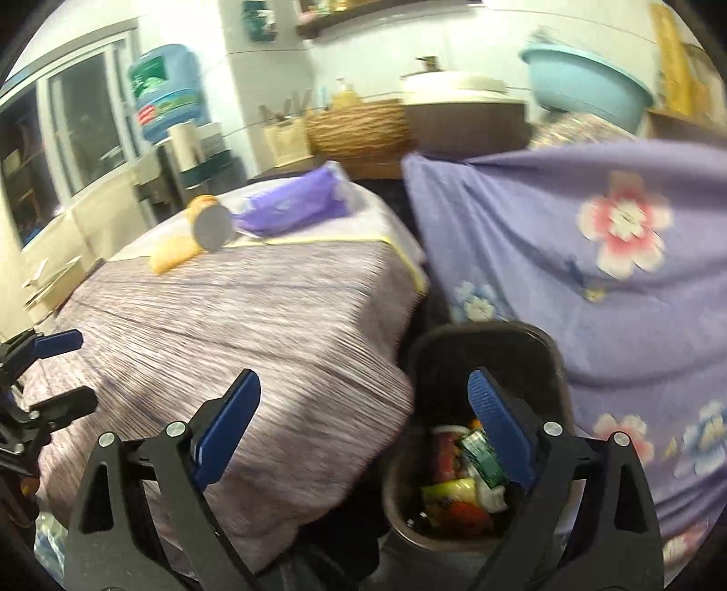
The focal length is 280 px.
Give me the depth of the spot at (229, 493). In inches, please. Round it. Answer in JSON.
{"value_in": 5}
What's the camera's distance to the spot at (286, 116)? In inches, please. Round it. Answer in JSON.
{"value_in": 31}
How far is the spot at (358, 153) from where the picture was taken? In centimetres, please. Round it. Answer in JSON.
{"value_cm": 64}
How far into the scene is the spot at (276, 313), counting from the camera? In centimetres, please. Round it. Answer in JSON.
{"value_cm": 22}
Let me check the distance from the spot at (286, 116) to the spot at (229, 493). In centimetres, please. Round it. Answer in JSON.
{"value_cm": 101}
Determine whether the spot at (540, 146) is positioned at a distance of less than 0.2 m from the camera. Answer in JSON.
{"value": false}
